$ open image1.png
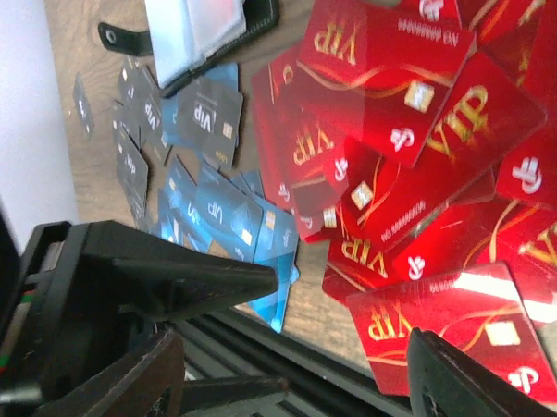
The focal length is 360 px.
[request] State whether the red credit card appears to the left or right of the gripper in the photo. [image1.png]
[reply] Right
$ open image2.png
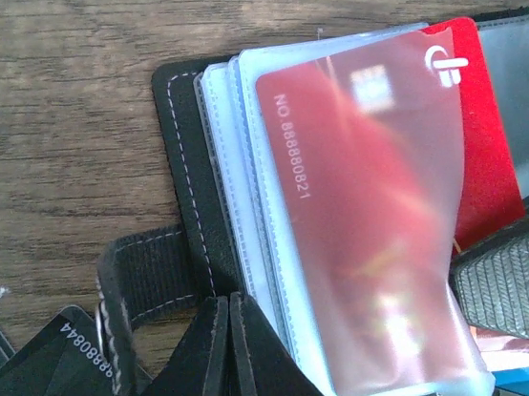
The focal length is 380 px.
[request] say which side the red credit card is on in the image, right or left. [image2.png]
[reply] Right
